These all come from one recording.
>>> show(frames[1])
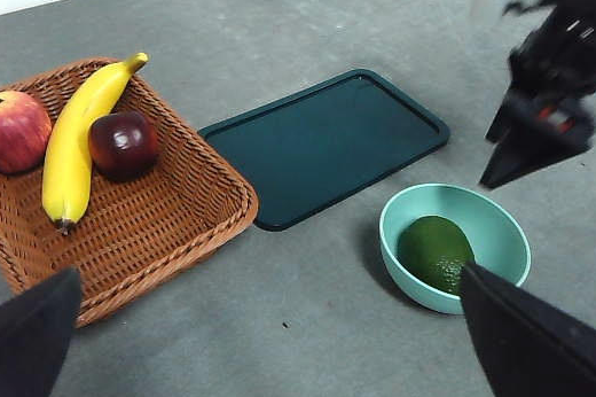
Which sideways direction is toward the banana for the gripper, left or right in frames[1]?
left
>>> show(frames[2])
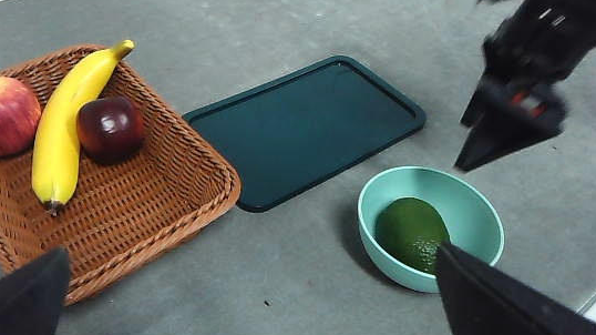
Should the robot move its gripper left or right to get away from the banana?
right
